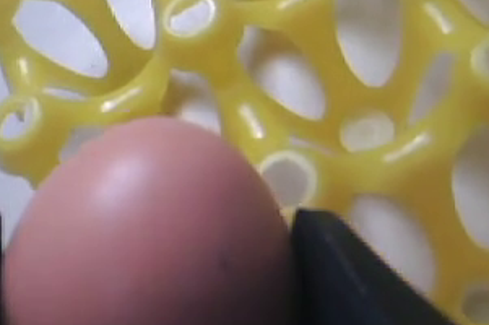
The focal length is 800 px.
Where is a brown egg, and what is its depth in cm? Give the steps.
Pixel: (147, 285)
Endpoints: (2, 297), (291, 297)
Size in the image = 291 - 2 = 289 px
Real size ~ 3.8 cm
Distance = focal length * real size / size in the image = 800 * 3.8 / 289 = 10.5 cm
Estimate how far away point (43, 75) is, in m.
0.216
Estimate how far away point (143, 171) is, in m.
0.106
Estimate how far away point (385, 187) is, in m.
0.162
